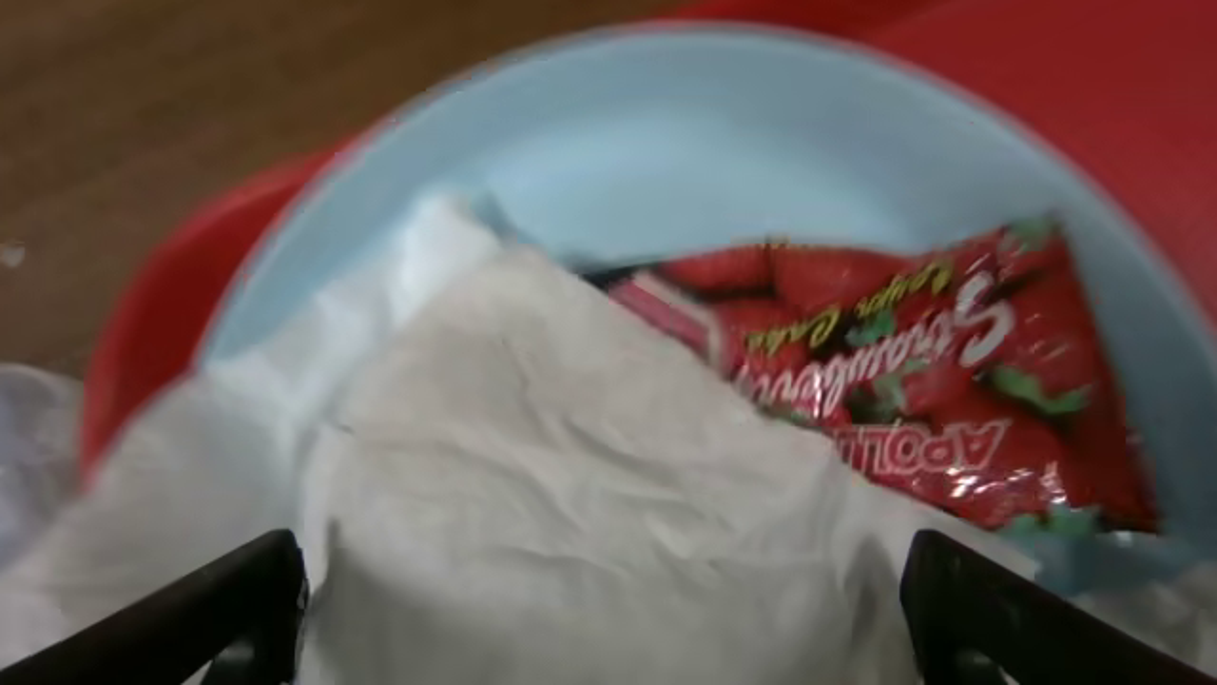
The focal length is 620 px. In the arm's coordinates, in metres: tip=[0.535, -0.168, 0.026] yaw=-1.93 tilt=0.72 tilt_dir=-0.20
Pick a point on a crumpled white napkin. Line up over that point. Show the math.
Crumpled white napkin: at (569, 474)
Going straight down, the gripper lands at: (602, 562)
Offset right in the picture: about -0.005 m
Offset up in the picture: about 0.013 m
Picture right, in the arm's axes = (cos(yaw), sin(yaw)) = (cos(-1.93), sin(-1.93)) = (-0.352, -0.936)
Picture up, in the arm's axes = (-sin(yaw), cos(yaw)) = (0.936, -0.352)
Move = offset right * picture right + offset up * picture up = -0.005 * (-0.352, -0.936) + 0.013 * (0.936, -0.352) = (0.014, 0.000) m
Target = tip + move = (0.535, -0.168) + (0.014, 0.000) = (0.549, -0.168) m
Distance to move = sqrt(0.014^2 + 0.000^2) = 0.014 m
Lined up before the move (within 0.02 m)? 0.014 < 0.02, so yes
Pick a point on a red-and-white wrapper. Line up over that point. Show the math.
Red-and-white wrapper: at (913, 398)
Going straight down, the gripper lands at: (602, 562)
Offset right in the picture: about 0.052 m
Offset up in the picture: about 0.026 m
Picture right, in the arm's axes = (cos(yaw), sin(yaw)) = (cos(-1.93), sin(-1.93)) = (-0.352, -0.936)
Picture up, in the arm's axes = (-sin(yaw), cos(yaw)) = (0.936, -0.352)
Move = offset right * picture right + offset up * picture up = 0.052 * (-0.352, -0.936) + 0.026 * (0.936, -0.352) = (0.006, -0.058) m
Target = tip + move = (0.535, -0.168) + (0.006, -0.058) = (0.541, -0.226) m
Distance to move = sqrt(0.006^2 + (-0.058)^2) = 0.058 m
Lined up before the move (within 0.02 m)? 0.058 >= 0.02, so no
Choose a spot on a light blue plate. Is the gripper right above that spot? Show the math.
Light blue plate: at (763, 155)
Going straight down, the gripper lands at: (602, 562)
Offset right in the picture: about 0.030 m
Offset up in the picture: about 0.079 m
Picture right, in the arm's axes = (cos(yaw), sin(yaw)) = (cos(-1.93), sin(-1.93)) = (-0.352, -0.936)
Picture up, in the arm's axes = (-sin(yaw), cos(yaw)) = (0.936, -0.352)
Move = offset right * picture right + offset up * picture up = 0.030 * (-0.352, -0.936) + 0.079 * (0.936, -0.352) = (0.063, -0.056) m
Target = tip + move = (0.535, -0.168) + (0.063, -0.056) = (0.598, -0.224) m
Distance to move = sqrt(0.063^2 + (-0.056)^2) = 0.084 m
Lined up (within 0.02 m)? 0.084 >= 0.02, so no
